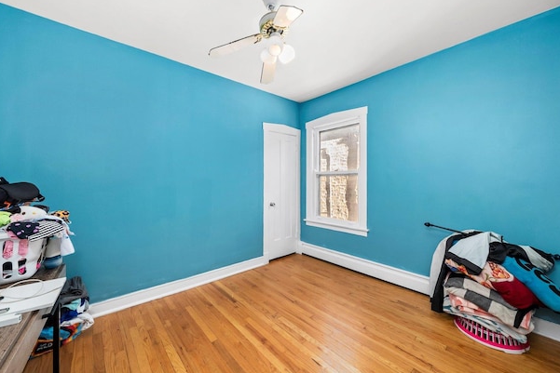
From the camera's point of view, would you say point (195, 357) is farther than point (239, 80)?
No

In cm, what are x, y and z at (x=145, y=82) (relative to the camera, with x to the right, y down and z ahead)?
(-149, -116, 246)

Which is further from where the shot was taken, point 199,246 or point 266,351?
point 199,246

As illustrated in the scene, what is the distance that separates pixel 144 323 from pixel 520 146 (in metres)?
3.85

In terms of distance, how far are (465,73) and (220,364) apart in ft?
11.4

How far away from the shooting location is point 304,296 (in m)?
2.51

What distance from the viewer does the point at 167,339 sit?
185cm

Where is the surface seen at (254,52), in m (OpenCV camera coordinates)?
(-0.27, -1.49, 2.41)

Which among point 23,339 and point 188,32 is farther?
point 188,32

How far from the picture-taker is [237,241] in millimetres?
3204

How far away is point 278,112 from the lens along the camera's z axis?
371cm

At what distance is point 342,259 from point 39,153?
3645 millimetres

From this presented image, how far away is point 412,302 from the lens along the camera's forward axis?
2.33m

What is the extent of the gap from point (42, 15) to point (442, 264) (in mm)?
4306

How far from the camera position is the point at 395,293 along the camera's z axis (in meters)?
2.53

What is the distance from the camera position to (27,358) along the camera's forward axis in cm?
96

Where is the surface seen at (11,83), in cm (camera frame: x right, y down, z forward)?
(-224, -86, 188)

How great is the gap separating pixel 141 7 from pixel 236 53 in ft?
2.92

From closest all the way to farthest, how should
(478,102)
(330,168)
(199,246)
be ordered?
(478,102), (199,246), (330,168)

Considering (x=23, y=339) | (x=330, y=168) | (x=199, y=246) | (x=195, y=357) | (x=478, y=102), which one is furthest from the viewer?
(x=330, y=168)

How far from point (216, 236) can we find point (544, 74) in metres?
3.76

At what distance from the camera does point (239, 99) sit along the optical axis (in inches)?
127

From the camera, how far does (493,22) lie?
1.91m
